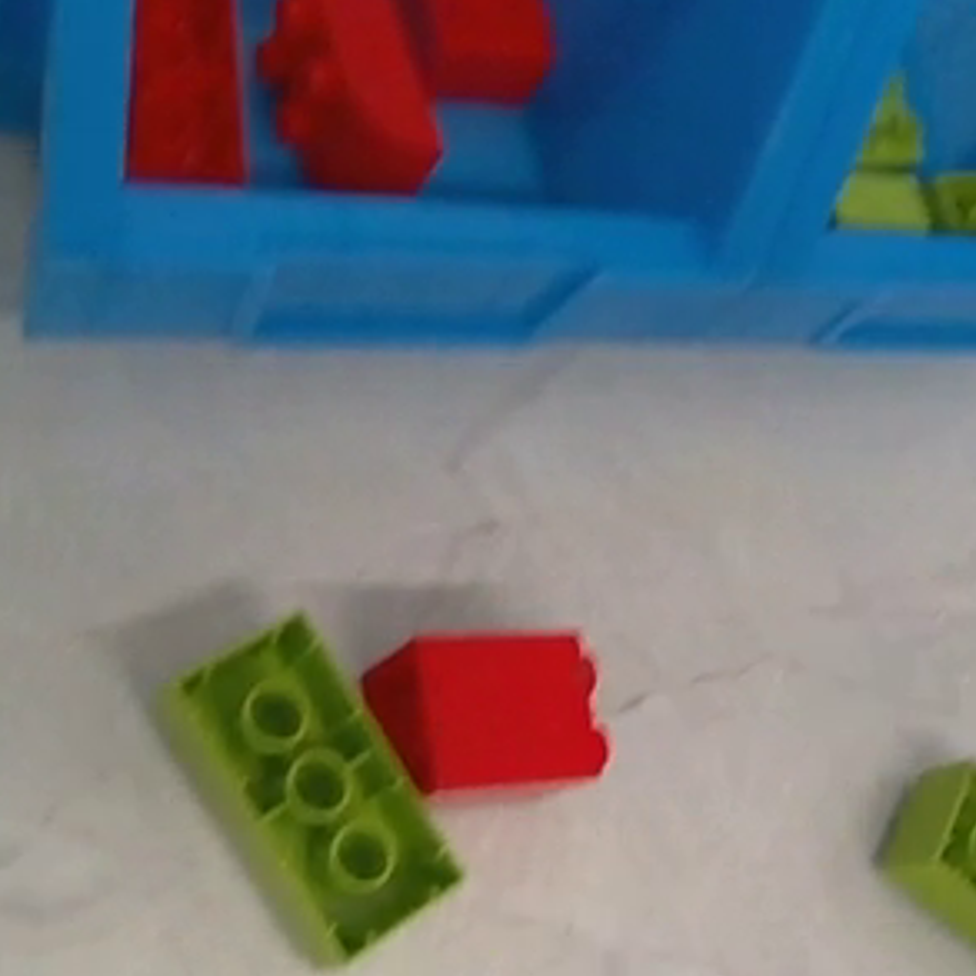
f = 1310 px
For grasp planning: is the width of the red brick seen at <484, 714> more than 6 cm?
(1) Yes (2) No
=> 2
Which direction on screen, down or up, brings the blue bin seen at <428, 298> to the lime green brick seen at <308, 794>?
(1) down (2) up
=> 1
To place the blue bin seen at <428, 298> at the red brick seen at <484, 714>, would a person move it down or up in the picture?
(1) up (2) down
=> 2
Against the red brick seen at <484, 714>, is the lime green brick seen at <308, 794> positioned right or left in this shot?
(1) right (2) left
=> 2
